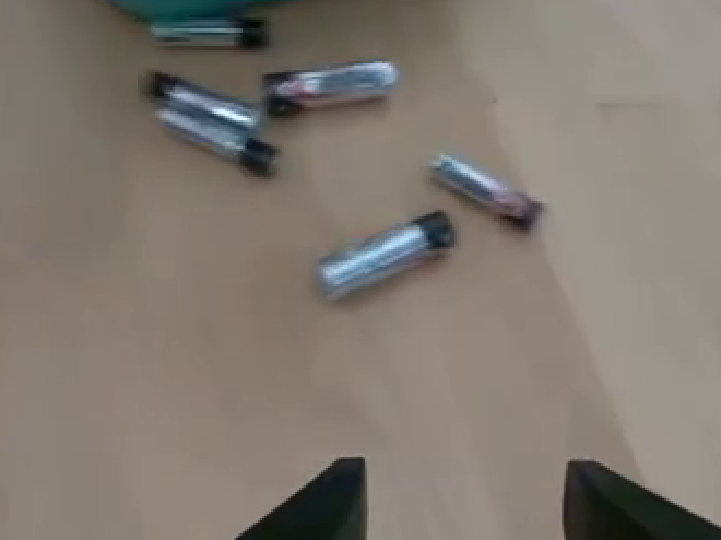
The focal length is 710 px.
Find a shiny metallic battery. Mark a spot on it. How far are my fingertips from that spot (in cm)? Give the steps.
Where the fingertips would meet: pixel (473, 479), depth: about 10.9 cm
Shiny metallic battery: pixel (178, 95), depth: about 25.4 cm
Forward = object depth - fingertip depth = 25.4 - 10.9 = 14.5 cm
Right of the fingertips: about -9.2 cm
Down from the fingertips: about -11.4 cm
Straight-line distance = sqrt(forward^2 + right^2 + down^2) = sqrt(14.5^2 + (-9.2)^2 + (-11.4)^2) = 20.6 cm
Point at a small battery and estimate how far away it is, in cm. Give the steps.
Pixel: (459, 173)
Edge pixels: (433, 162), (538, 220)
Span in the image = sqrt((538 - 433)^2 + (220 - 162)^2) = 120 px
True span: about 4.4 cm
Depth = focal length * true span / span in the image = 710 * 4.4 / 120 = 26.0 cm
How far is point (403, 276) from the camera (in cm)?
24.3
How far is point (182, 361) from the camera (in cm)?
21.7
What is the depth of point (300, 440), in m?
0.211
